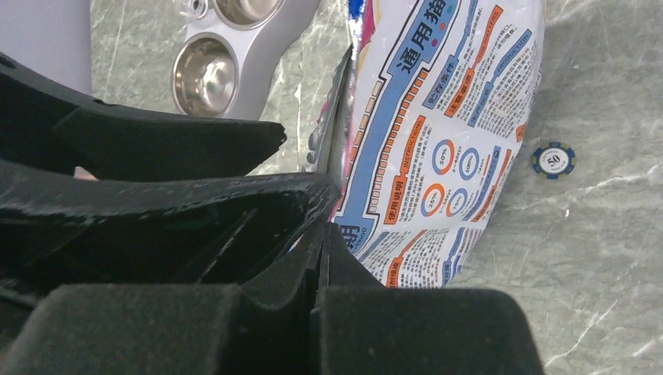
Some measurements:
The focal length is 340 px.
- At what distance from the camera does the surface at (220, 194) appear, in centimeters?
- 10.7 cm.
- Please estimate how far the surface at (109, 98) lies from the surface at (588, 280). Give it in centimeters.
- 83.8 cm.
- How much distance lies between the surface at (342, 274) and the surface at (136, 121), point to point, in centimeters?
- 11.4 cm.
